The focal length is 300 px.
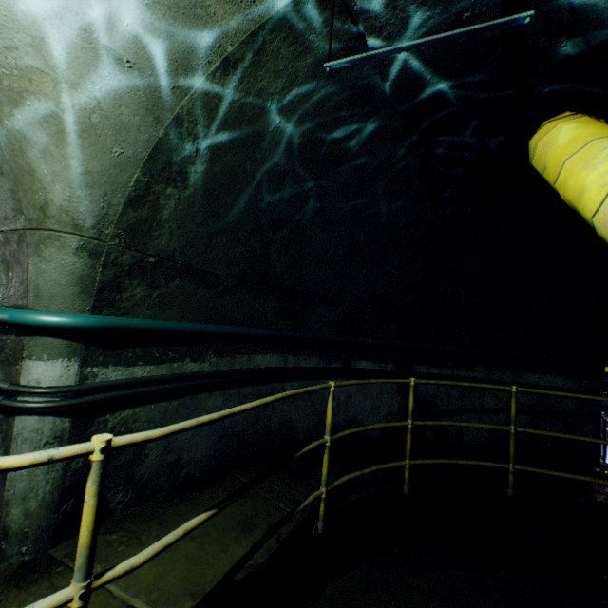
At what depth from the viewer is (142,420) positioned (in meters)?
2.78

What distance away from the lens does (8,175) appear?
2064mm

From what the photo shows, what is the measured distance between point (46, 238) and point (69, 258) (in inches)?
7.3

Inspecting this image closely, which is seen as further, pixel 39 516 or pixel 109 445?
pixel 39 516

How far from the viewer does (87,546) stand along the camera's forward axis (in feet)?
3.60

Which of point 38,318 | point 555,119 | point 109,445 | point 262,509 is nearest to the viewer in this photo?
point 109,445

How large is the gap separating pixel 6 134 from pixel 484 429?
6.75 meters

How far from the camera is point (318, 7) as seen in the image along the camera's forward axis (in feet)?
6.48

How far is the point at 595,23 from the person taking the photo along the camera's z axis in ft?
6.08

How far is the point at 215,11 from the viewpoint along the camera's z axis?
1.84m

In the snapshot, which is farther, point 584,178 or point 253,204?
point 253,204

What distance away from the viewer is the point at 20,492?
2066 millimetres

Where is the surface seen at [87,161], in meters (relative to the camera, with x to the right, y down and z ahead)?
(-1.45, -0.96, 2.03)

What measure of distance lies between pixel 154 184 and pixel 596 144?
2.94m

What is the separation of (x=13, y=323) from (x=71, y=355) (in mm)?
396

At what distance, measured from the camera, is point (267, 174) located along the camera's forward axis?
310cm

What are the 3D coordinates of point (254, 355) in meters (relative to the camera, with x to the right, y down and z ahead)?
(-0.66, 0.68, 3.99)

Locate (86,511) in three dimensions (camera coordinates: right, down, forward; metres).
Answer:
(-0.79, 0.75, 1.10)

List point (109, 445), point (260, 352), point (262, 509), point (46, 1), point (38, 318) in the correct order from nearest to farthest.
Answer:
point (109, 445) < point (46, 1) < point (38, 318) < point (262, 509) < point (260, 352)

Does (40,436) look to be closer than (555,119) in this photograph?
Yes

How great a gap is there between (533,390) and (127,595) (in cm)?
450

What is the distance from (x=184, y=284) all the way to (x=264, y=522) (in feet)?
7.60

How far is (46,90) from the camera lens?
180cm
